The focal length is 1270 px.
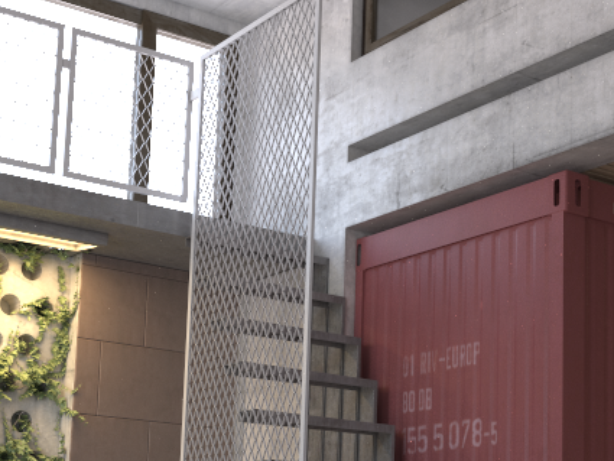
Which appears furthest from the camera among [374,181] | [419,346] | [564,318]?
[374,181]

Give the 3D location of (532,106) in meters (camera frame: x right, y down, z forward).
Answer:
(1.23, -0.67, 7.01)

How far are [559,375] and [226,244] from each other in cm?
217

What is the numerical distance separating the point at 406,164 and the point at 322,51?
1.43 meters

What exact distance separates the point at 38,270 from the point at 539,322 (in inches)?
140

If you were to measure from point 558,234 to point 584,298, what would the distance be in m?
0.37

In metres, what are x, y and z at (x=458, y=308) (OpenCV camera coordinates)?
(0.89, 0.46, 7.39)

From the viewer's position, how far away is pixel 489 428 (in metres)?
6.97

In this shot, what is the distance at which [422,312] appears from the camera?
767 centimetres

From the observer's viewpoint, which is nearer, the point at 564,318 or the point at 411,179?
the point at 564,318

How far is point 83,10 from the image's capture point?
917 cm

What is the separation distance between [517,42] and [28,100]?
3447 mm

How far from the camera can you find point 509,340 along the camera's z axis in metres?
6.98

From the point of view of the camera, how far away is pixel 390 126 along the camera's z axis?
26.6 feet

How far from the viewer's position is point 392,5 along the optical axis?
8522 mm

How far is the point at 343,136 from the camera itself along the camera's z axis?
8553 mm

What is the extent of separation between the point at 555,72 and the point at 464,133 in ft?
2.08

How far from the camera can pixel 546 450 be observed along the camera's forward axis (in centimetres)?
657

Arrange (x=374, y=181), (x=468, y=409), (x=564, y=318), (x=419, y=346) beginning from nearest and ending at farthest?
1. (x=564, y=318)
2. (x=468, y=409)
3. (x=419, y=346)
4. (x=374, y=181)

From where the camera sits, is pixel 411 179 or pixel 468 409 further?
pixel 411 179

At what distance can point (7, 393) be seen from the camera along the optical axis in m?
8.23

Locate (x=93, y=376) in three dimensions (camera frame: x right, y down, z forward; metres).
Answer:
(-1.42, 0.97, 8.39)

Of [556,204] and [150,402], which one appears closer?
[556,204]
